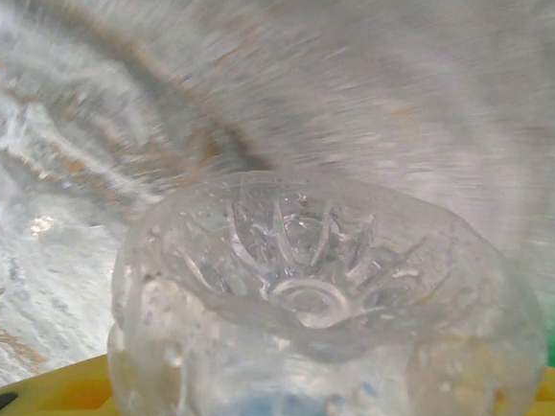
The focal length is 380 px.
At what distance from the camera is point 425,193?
15.7 cm

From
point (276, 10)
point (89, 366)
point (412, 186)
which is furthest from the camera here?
point (412, 186)

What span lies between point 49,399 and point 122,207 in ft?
0.305

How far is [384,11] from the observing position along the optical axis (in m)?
0.134

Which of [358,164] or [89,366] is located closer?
[89,366]

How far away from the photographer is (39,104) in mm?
134

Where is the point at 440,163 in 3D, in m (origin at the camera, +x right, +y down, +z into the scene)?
(0.067, -0.018, 0.153)

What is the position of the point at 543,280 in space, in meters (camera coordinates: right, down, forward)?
(0.129, 0.035, 0.177)

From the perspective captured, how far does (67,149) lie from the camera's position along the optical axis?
0.457 ft

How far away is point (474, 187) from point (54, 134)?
167 millimetres

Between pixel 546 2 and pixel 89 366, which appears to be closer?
pixel 89 366

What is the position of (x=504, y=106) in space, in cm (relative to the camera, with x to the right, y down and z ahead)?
(9.1, -4.1, 14.8)

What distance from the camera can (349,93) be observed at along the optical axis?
0.142m

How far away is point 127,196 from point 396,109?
11.0cm

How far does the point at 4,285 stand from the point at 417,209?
17.2 cm

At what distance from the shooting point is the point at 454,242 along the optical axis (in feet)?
0.515

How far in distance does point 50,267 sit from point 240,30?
0.119 m

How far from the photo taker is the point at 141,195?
0.482 feet

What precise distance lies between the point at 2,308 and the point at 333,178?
0.146 meters

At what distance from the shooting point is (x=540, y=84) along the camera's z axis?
0.146 meters

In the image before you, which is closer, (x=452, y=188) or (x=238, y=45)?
(x=238, y=45)

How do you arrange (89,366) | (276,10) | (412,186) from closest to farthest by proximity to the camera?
(89,366), (276,10), (412,186)

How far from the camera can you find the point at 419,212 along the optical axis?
0.155 meters
